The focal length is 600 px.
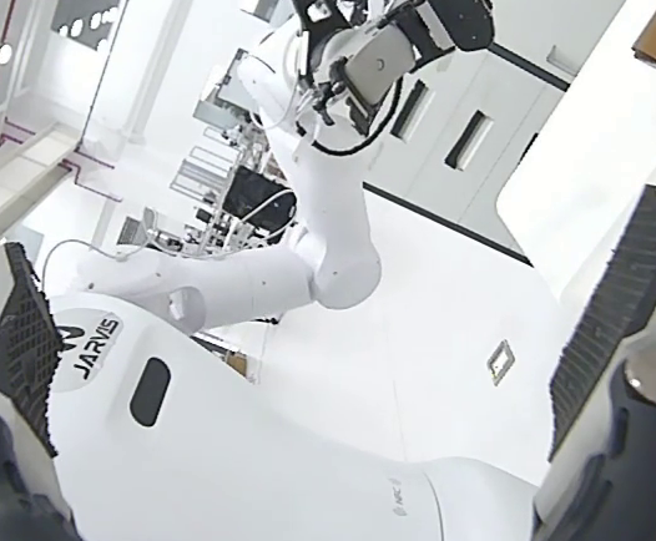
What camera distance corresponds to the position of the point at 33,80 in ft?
19.21

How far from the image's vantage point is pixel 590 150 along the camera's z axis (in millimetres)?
790

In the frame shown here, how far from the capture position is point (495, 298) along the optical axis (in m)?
2.57

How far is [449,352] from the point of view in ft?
9.17

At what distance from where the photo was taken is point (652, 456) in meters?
0.07

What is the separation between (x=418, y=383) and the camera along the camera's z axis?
9.764ft

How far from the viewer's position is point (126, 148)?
606.6 centimetres

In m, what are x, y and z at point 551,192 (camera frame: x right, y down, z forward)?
(0.317, -0.110, 0.858)

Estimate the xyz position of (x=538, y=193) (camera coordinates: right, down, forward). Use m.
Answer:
(0.310, -0.113, 0.898)

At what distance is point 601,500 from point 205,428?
0.42 m

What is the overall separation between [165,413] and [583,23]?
39.49 inches

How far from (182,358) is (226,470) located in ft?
0.34

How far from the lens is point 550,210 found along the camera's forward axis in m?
0.85

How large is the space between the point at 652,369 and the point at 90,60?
6526 millimetres

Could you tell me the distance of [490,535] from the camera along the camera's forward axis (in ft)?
1.63

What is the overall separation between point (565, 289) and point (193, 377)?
1.569 ft

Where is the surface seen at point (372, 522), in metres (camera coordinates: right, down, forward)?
(0.030, 0.195, 0.477)

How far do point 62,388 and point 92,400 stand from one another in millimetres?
21
